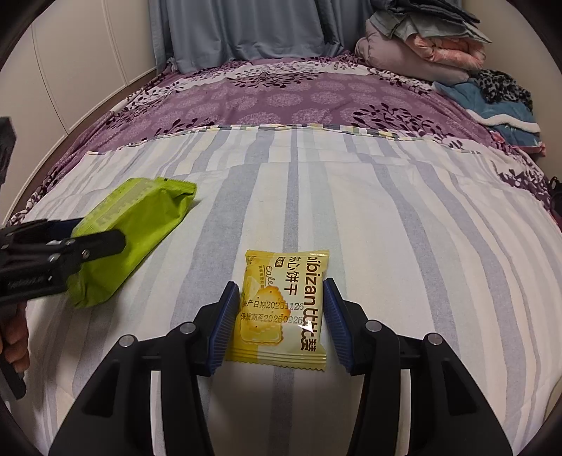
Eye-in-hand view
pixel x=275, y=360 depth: 0.10 m
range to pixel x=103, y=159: 0.40 m
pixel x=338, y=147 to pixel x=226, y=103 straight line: 0.37 m
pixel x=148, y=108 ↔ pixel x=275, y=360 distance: 0.88 m
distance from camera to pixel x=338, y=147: 0.34 m
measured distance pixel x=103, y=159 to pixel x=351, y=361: 0.64 m
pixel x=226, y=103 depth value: 0.51 m
